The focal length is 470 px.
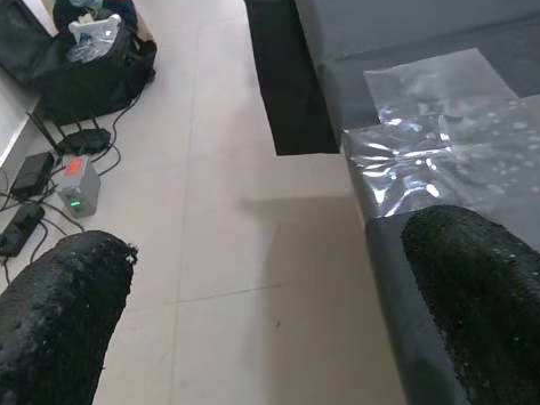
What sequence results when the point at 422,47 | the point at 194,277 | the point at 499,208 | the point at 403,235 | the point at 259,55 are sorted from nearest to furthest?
the point at 403,235, the point at 499,208, the point at 422,47, the point at 259,55, the point at 194,277

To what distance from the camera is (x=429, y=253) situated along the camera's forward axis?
0.10m

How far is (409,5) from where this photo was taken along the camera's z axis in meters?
0.30

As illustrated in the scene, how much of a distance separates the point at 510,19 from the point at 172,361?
0.90m

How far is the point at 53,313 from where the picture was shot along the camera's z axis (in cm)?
6.6

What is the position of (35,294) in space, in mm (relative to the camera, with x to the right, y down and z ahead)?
(-35, 14, 67)

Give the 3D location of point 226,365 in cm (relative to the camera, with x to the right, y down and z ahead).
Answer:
(-9.1, 33.3, 94.1)

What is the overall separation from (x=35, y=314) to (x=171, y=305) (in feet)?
3.47

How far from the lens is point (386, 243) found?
16.9cm

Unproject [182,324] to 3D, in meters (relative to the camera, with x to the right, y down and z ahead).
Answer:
(-0.200, 0.275, 1.034)

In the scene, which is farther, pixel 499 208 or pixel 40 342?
pixel 499 208

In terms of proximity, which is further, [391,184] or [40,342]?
[391,184]

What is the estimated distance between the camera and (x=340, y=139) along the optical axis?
8.91 inches

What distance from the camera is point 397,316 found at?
0.15 metres

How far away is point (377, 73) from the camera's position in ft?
0.84

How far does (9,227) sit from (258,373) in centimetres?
92.6

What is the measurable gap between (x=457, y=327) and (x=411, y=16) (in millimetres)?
253

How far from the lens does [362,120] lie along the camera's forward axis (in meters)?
0.23

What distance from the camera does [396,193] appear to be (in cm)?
18.5

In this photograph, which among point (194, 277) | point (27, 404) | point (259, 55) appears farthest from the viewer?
point (194, 277)

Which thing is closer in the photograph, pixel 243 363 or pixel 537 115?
pixel 537 115

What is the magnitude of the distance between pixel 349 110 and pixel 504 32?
0.09m

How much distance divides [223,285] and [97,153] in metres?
0.81
